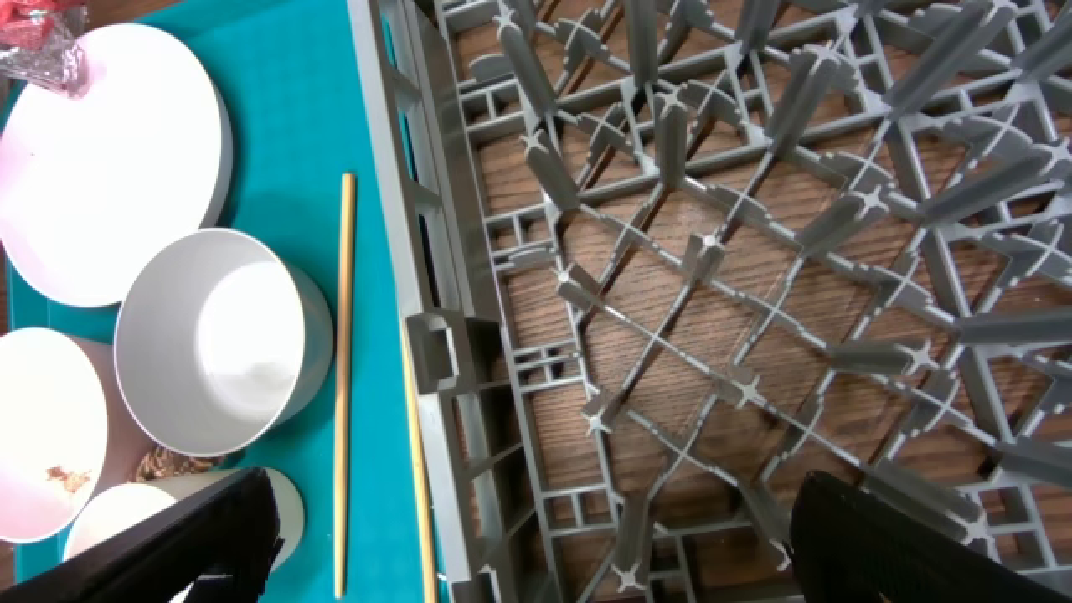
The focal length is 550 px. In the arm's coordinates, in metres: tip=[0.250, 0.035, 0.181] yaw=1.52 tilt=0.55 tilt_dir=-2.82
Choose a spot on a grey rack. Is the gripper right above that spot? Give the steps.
Grey rack: at (438, 190)
Going straight down, the gripper lands at: (593, 420)
Error right in the picture ~ -0.076 m
Error up in the picture ~ 0.097 m
Picture right, in the arm's axes = (cos(yaw), sin(yaw)) = (cos(1.52), sin(1.52)) = (0.051, 0.999)
Picture up, in the arm's axes = (-sin(yaw), cos(yaw)) = (-0.999, 0.051)
Move = error right * picture right + error up * picture up = -0.076 * (0.051, 0.999) + 0.097 * (-0.999, 0.051) = (-0.101, -0.071) m
Goal = tip + move = (0.250, 0.035) + (-0.101, -0.071) = (0.149, -0.036) m
Distance to move = sqrt((-0.101)**2 + (-0.071)**2) = 0.123 m
Lined up (within 0.02 m)? 0.123 >= 0.02, so no
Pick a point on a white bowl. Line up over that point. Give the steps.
White bowl: at (118, 153)
Going straight down, the gripper lands at: (593, 420)
Error right in the picture ~ -0.335 m
Error up in the picture ~ 0.153 m
Picture right, in the arm's axes = (cos(yaw), sin(yaw)) = (cos(1.52), sin(1.52)) = (0.051, 0.999)
Picture up, in the arm's axes = (-sin(yaw), cos(yaw)) = (-0.999, 0.051)
Move = error right * picture right + error up * picture up = -0.335 * (0.051, 0.999) + 0.153 * (-0.999, 0.051) = (-0.170, -0.327) m
Goal = tip + move = (0.250, 0.035) + (-0.170, -0.327) = (0.080, -0.292) m
Distance to move = sqrt((-0.170)**2 + (-0.327)**2) = 0.369 m
Lined up already (within 0.02 m)? 0.369 >= 0.02, so no
